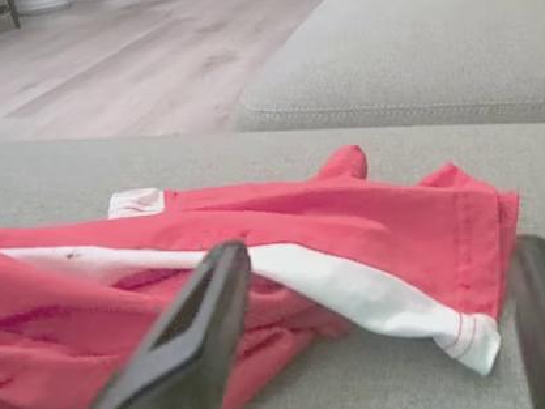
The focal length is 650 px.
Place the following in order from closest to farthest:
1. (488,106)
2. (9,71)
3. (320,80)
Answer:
1. (488,106)
2. (320,80)
3. (9,71)

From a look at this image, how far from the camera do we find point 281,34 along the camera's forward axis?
246.3 cm

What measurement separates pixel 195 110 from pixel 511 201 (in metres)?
1.575

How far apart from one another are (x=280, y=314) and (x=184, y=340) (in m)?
0.152

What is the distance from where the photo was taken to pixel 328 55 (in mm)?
742

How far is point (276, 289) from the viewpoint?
0.244 meters

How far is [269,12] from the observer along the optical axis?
2850 millimetres

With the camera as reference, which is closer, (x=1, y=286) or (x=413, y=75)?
(x=1, y=286)

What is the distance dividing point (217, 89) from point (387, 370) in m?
1.762

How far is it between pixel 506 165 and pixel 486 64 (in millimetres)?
312

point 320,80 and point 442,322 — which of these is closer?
point 442,322

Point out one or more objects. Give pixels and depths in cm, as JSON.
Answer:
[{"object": "garment", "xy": [161, 275], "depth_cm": 25.4}]

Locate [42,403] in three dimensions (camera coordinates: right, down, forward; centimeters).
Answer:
(-7.2, 6.4, 21.7)

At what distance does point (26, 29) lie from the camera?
123.34 inches

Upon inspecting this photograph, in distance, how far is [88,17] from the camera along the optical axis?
3.212 meters

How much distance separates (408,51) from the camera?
70.8 cm

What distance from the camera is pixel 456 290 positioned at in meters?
0.258

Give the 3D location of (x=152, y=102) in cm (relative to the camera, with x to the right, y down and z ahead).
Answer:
(-33.6, -29.1, 191.0)
